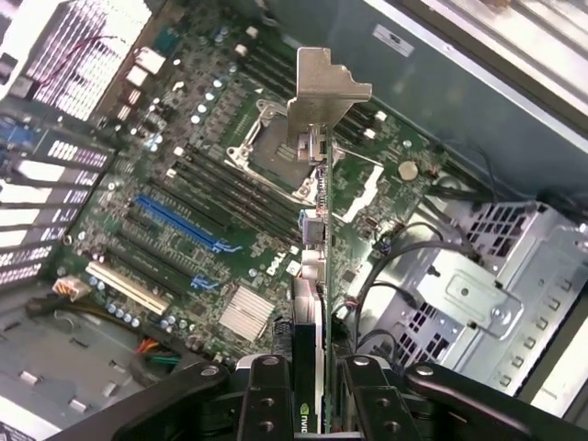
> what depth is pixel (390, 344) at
15.2in
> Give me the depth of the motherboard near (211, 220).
13.9in
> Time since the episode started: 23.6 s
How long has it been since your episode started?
It has been 23.6 seconds since the episode started.
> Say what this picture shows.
It shows a gripper holding a computer expansion card above the green motherboard of an open computer case.
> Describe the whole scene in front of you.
A black gripper holds an expansion card with a metal bracket, seen edge-on. Behind it is an open computer case with a green circuit board carrying blue, black and cream slots and a silver heatsink. There are vented metal panels on the left, and black cables and a perforated metal housing on the right.
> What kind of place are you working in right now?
I'm working over the inside of an open metal computer case.
